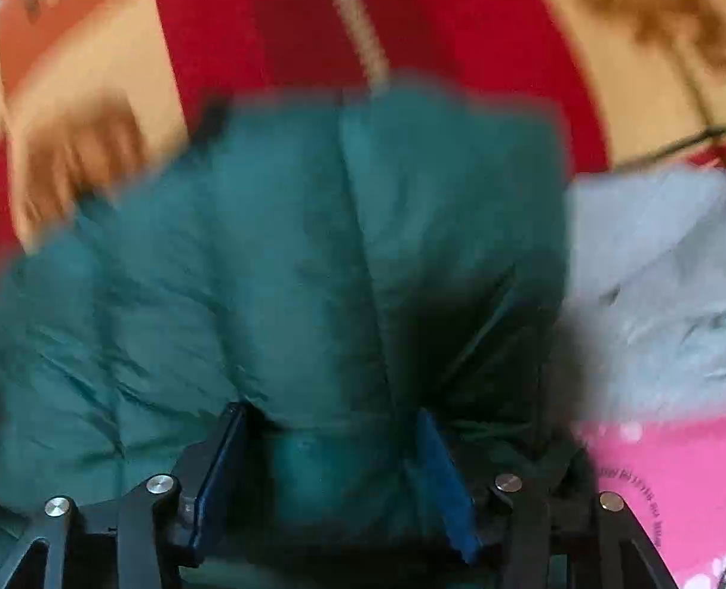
Checking: how far is pixel <402, 11> from my camera right now?
(A) 125.5 cm
(B) 68.7 cm
(C) 37.6 cm
(D) 20.6 cm
Answer:
D
Checking: how far is pixel <74, 96> from my camera right now?
(A) 67.3 cm
(B) 40.7 cm
(C) 24.7 cm
(D) 111.0 cm
Answer:
C
Checking: how far is pixel <485, 467> from my camera right now?
(A) 8.2 cm
(B) 11.9 cm
(C) 5.7 cm
Answer:
A
Checking: how far is pixel <22, 229> from my camera right now?
(A) 55.5 cm
(B) 27.1 cm
Answer:
B
Checking: how far is pixel <394, 55> from my camera right now?
(A) 32.2 cm
(B) 21.8 cm
Answer:
B
